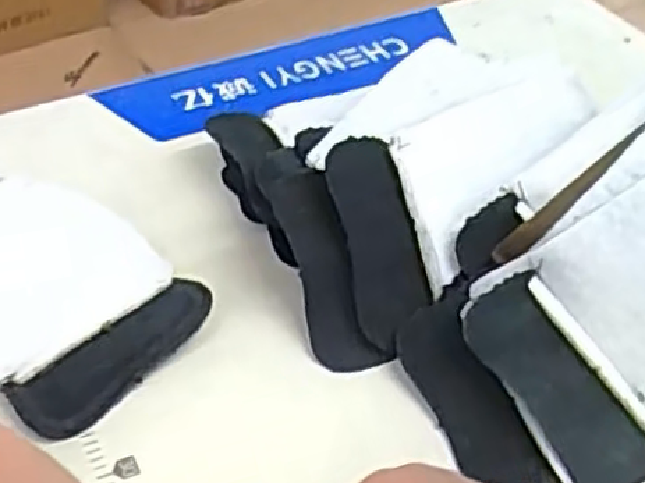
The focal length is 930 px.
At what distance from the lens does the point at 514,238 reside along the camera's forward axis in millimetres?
448

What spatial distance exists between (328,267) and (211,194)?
4.50 inches

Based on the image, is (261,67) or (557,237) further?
(261,67)

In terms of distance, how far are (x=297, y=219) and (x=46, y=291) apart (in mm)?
133

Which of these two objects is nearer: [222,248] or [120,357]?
[120,357]

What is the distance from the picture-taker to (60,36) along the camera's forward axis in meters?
2.12

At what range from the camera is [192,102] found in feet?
2.07

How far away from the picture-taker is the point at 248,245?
52.3 cm

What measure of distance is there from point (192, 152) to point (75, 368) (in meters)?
0.19

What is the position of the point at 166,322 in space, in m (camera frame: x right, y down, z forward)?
(-0.077, 0.040, 0.454)

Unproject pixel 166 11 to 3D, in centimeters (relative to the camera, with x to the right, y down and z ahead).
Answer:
(-39.3, -57.7, 233.9)

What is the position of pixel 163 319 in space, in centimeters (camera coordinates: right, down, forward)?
(-7.9, 3.9, 45.6)

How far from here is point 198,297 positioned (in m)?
0.46

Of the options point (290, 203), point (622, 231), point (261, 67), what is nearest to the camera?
point (622, 231)

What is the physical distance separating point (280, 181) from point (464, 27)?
305mm

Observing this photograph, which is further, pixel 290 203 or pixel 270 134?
pixel 270 134

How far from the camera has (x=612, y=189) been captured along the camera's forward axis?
1.426 feet

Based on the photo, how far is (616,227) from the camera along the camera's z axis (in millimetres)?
426

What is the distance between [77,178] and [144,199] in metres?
0.04

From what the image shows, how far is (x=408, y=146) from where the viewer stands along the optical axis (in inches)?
19.11

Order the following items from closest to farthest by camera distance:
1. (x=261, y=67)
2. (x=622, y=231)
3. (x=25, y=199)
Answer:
1. (x=622, y=231)
2. (x=25, y=199)
3. (x=261, y=67)

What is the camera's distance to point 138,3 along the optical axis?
230.3cm

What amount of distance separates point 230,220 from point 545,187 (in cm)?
17.5
